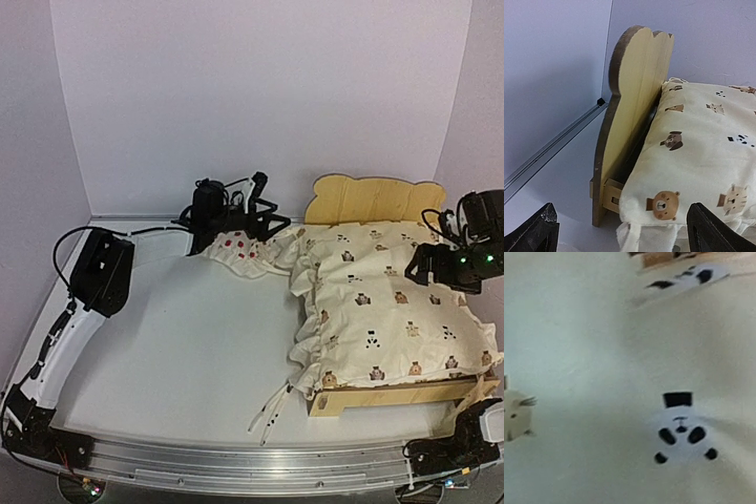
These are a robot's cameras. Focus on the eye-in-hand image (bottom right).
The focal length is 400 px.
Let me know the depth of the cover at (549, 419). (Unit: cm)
Estimated at 16.4 centimeters.

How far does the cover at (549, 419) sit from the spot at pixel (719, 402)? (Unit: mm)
71 millimeters

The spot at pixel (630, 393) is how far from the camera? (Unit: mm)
Approximately 170 millimeters.

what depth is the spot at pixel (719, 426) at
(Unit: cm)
Close to 16.3 centimeters.

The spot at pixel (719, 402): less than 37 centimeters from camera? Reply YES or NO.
YES

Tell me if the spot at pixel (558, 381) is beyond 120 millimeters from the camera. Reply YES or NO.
YES

